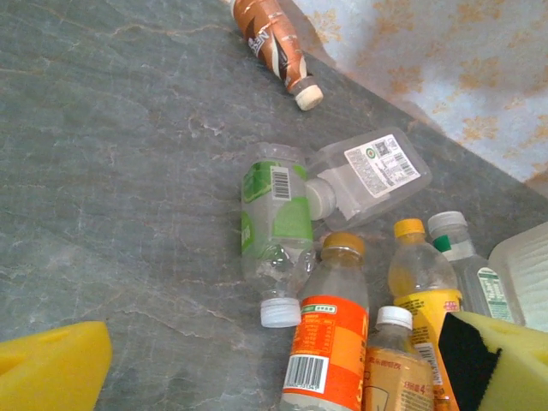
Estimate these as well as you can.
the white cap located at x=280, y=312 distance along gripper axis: 5 in.
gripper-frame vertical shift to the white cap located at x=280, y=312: Down by 5 in.
